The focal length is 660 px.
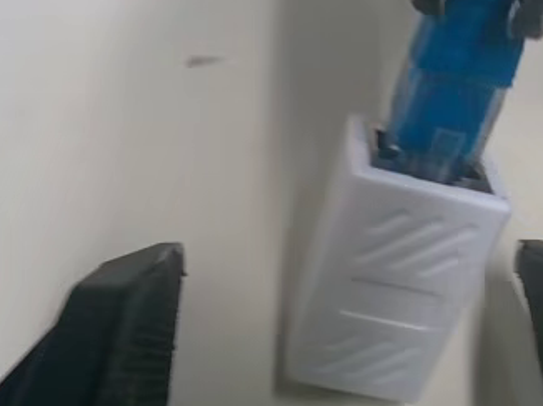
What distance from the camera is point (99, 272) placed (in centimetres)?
8.5

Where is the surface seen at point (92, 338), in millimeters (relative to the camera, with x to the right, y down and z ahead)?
(-18, 14, 68)

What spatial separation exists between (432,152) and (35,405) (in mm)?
53

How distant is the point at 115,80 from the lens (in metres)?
0.13

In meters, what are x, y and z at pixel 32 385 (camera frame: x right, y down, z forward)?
(-0.023, 0.017, 0.063)

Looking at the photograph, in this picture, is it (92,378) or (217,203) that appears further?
(217,203)

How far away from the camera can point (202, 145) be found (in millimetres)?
120

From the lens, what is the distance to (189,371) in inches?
3.81

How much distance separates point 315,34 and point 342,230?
0.07m

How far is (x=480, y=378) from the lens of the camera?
0.10m

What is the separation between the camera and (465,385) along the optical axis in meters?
0.10

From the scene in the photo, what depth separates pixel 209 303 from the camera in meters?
0.10

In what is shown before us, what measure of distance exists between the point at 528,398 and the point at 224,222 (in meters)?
0.06

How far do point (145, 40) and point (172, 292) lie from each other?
0.217 feet

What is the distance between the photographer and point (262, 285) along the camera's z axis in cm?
10.5

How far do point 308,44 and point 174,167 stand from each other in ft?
0.14

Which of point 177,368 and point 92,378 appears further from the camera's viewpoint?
point 177,368

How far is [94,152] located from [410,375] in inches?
2.62

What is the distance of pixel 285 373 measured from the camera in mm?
97

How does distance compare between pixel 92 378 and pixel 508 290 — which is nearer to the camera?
pixel 92 378

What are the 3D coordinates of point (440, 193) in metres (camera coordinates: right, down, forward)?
(0.021, -0.001, 0.081)
